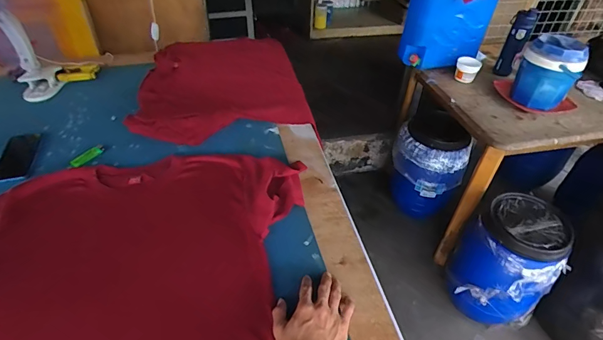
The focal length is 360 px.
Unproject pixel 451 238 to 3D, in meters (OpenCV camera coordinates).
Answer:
(0.629, 0.285, 1.502)

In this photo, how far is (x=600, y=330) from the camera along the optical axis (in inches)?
47.93

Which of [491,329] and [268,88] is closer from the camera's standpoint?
[268,88]

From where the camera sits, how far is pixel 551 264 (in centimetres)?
114.2

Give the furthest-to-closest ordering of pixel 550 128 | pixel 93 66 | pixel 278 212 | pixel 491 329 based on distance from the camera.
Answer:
pixel 491 329 > pixel 550 128 > pixel 93 66 > pixel 278 212

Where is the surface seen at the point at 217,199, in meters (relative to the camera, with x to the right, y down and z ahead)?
(-0.181, 0.063, 0.775)

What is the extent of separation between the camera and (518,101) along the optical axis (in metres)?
1.36

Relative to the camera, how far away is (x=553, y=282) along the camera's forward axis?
3.851 feet

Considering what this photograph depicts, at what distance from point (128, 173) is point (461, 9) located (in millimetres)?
1300

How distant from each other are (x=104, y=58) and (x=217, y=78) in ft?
1.39

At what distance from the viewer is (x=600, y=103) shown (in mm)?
1379

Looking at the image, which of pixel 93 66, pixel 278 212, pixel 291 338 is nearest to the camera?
pixel 291 338

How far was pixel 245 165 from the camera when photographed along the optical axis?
2.607 feet

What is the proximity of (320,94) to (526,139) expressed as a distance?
908mm

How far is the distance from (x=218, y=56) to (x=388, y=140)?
1117 mm

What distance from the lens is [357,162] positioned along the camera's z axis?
6.692 ft

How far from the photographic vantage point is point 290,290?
1.970 feet

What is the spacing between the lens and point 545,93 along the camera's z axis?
1.25 m

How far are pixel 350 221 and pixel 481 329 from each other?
1101 mm

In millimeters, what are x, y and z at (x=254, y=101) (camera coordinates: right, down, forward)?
(-135, -195, 1021)

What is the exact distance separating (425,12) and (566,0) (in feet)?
3.18

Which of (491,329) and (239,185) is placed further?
(491,329)

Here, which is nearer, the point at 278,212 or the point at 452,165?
the point at 278,212
